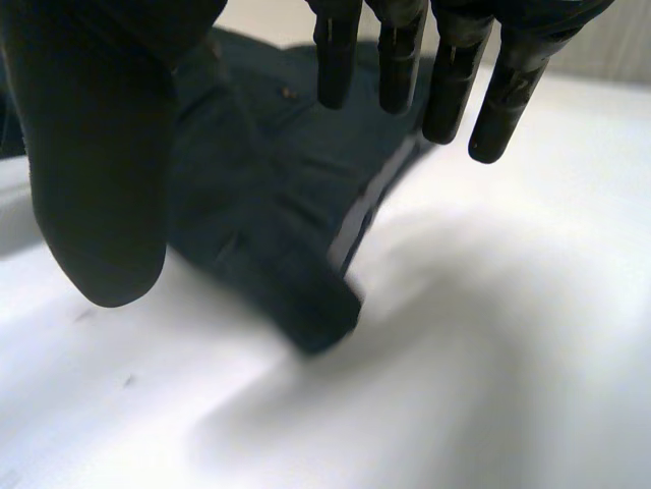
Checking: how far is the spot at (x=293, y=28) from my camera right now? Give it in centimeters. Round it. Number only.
82
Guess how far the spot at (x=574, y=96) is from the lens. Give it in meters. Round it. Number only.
0.54
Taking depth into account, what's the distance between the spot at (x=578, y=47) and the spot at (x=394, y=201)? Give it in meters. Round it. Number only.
0.40
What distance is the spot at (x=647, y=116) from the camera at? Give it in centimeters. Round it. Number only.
47
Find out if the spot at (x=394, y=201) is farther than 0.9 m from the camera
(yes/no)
no
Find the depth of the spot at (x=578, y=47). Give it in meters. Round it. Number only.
0.57
